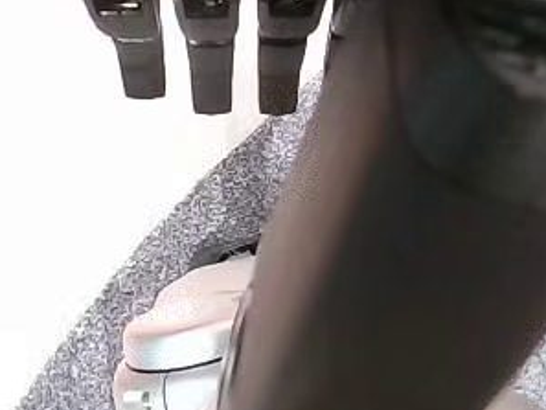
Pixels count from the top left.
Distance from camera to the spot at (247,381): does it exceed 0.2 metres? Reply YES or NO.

NO

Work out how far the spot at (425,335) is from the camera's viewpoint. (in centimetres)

6.2 centimetres from the camera.

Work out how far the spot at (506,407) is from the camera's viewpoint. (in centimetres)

Somewhere near 16.9 centimetres.

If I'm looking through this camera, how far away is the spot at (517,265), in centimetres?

Around 5.2 centimetres.

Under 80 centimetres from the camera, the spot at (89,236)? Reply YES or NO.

YES

